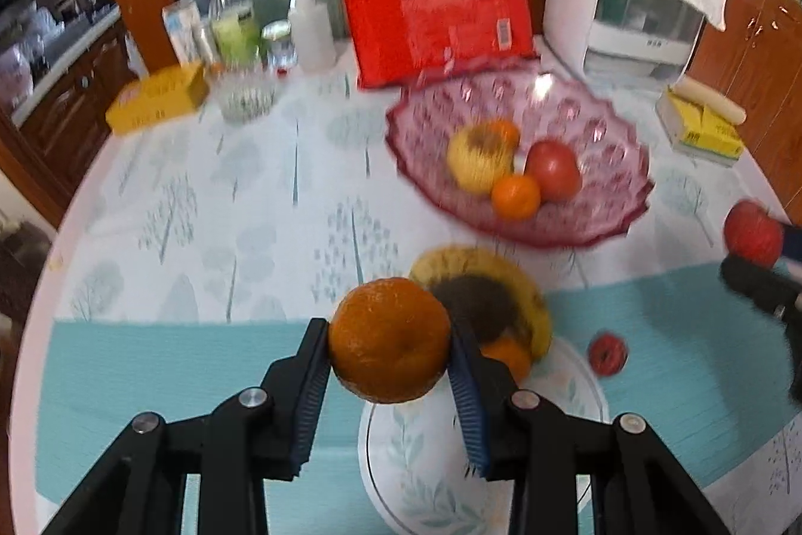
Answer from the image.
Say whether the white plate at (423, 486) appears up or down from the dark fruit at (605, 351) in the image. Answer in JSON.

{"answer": "down"}

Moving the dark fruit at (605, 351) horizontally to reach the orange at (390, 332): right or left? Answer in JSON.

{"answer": "left"}

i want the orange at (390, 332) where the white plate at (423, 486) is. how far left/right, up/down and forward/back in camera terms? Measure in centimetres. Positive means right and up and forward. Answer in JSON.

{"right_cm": 2.8, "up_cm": -15.9, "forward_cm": 12.7}

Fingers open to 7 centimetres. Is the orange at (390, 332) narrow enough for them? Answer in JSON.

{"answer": true}

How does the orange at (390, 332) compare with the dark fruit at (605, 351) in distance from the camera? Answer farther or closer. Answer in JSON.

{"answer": "closer"}

